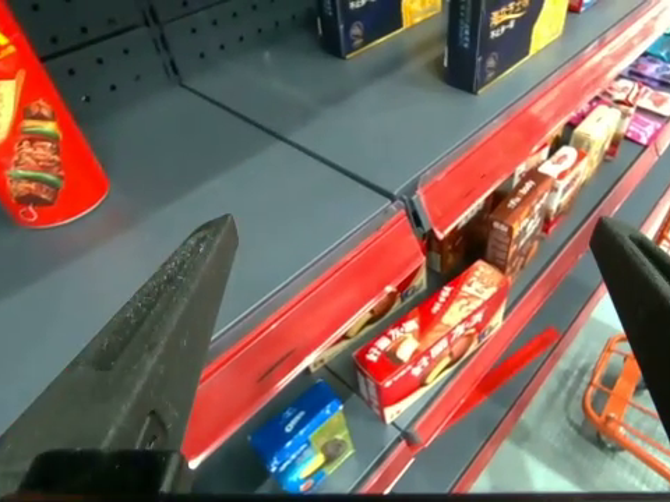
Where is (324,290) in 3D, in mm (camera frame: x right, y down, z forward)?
(-6, 23, 275)

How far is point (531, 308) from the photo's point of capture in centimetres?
71.3

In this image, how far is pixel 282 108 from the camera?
400 mm

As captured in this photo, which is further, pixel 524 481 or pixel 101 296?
pixel 524 481

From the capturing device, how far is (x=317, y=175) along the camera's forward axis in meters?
0.333

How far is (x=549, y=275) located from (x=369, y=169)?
0.524m

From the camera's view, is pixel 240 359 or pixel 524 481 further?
pixel 524 481

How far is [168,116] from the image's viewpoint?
0.409 m

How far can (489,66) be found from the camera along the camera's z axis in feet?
1.236

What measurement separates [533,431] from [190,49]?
0.970 m

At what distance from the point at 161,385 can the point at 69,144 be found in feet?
0.896

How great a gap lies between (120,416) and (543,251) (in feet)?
2.545

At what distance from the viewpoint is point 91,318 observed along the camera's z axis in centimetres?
26.9

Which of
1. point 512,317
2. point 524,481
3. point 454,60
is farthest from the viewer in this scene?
point 524,481

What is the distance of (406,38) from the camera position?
1.548ft

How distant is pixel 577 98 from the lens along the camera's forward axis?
41.5 centimetres

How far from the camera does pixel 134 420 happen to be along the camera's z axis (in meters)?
0.076

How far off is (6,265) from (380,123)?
0.890 ft

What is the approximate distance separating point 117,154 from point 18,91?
4.17 inches

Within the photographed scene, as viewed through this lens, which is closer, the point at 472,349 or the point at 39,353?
the point at 39,353

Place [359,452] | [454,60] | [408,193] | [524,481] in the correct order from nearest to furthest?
[408,193] → [454,60] → [359,452] → [524,481]

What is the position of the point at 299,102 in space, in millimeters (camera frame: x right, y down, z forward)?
(-30, -127, 405)

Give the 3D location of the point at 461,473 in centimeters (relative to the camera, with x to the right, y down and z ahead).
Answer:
(24.5, 43.5, 88.3)
